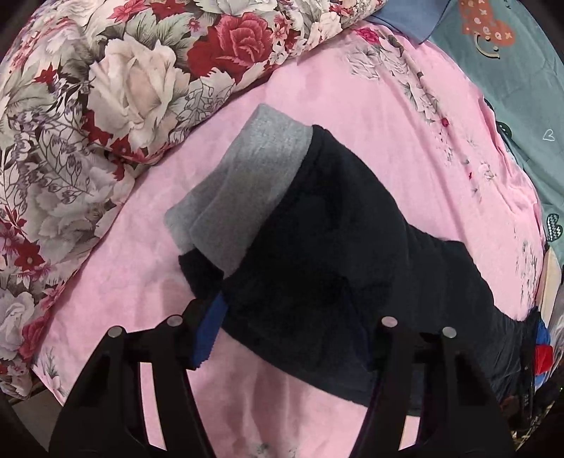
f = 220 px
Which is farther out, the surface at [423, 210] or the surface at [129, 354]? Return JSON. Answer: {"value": "surface at [423, 210]"}
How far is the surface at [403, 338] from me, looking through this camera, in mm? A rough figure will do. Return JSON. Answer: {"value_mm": 60}
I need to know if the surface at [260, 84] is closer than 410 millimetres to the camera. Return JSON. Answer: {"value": true}
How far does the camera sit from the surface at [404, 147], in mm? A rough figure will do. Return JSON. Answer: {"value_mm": 212}
